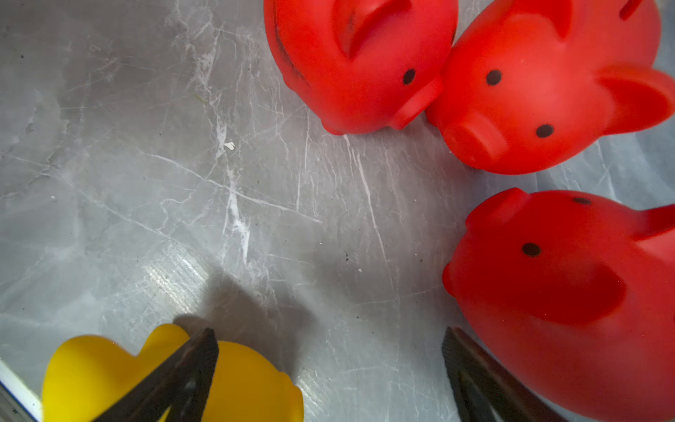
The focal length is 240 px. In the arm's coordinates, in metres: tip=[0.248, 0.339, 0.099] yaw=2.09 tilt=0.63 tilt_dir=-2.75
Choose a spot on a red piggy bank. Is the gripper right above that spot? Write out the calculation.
Red piggy bank: at (359, 55)
Spot straight below the gripper: (321, 298)
Offset right in the picture ≈ 0.012 m
Offset up in the picture ≈ 0.118 m
Picture right, in the arm's axes = (cos(yaw), sin(yaw)) = (cos(2.09), sin(2.09)) = (-0.496, 0.868)
Picture up, in the arm's axes = (-sin(yaw), cos(yaw)) = (-0.868, -0.496)
Move = offset right · picture right + offset up · picture up = 0.012 · (-0.496, 0.868) + 0.118 · (-0.868, -0.496) = (-0.108, -0.048) m
Target = tip + move = (0.248, 0.339) + (-0.108, -0.048) = (0.140, 0.291) m
Distance to move = √((-0.108)² + (-0.048)²) = 0.118 m
Lined up (within 0.02 m)? 0.118 ≥ 0.02, so no
